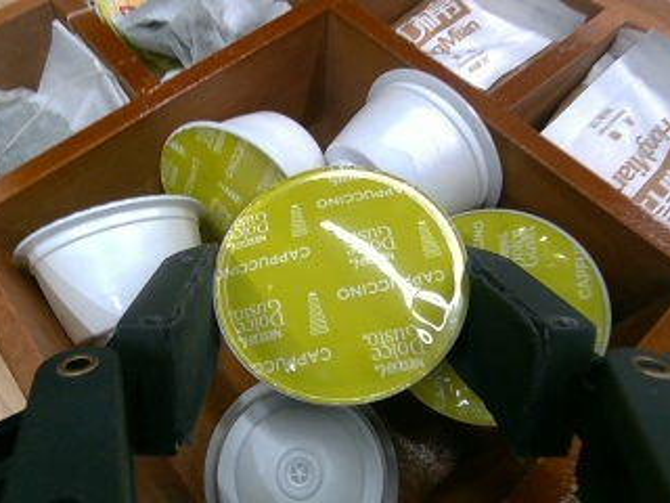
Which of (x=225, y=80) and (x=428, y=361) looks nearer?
(x=428, y=361)

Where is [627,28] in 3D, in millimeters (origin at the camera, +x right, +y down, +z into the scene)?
(86, -66, 142)

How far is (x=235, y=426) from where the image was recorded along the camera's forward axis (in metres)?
0.10

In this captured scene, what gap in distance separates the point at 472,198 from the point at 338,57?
0.216ft

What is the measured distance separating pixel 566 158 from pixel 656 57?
5.4 cm

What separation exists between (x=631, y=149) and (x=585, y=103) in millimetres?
19

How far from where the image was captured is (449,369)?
0.09 m

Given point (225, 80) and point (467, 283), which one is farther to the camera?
point (225, 80)

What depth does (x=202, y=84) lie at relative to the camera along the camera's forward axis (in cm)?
12.9

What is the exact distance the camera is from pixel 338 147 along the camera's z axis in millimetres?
130

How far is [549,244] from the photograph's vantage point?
0.11m

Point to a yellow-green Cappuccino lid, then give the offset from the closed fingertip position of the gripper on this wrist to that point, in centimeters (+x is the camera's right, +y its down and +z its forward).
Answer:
[340,283], offset (0.2, -0.1, -2.9)

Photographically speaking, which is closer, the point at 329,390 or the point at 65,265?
the point at 329,390

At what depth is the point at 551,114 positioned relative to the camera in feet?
0.48

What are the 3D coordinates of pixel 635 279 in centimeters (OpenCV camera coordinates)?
(7.2, 0.7, 11.6)

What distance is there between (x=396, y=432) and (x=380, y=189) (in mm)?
81

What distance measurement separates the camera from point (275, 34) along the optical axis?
5.43 inches

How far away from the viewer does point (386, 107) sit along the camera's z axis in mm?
127
